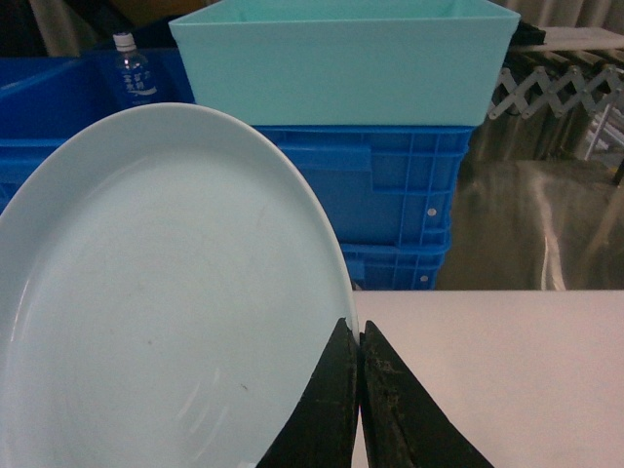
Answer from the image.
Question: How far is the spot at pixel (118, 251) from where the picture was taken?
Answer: 15.4 centimetres

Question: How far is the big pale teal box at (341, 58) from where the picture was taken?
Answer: 36.4 centimetres

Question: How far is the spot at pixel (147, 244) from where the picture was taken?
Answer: 14.9 centimetres

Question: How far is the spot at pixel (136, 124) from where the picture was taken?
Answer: 14.4 centimetres

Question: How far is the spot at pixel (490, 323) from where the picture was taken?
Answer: 45.8 centimetres

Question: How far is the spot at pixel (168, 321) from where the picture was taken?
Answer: 13.8 centimetres

